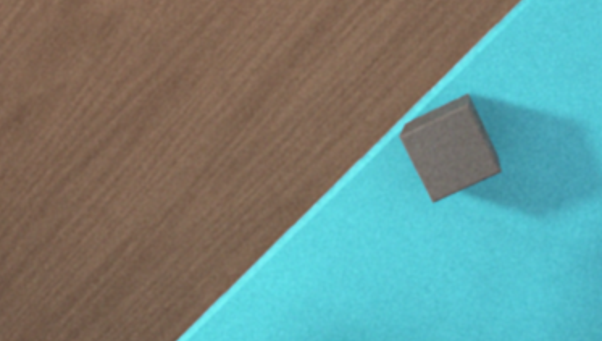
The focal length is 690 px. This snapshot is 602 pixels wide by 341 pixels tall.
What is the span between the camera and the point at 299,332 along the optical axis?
0.407 metres

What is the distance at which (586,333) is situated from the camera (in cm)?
36.8

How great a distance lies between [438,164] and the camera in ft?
1.071

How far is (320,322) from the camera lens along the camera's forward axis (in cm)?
40.2

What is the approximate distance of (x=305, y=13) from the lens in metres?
1.078

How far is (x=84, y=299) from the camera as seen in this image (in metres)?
1.288

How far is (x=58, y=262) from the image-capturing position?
1280 mm

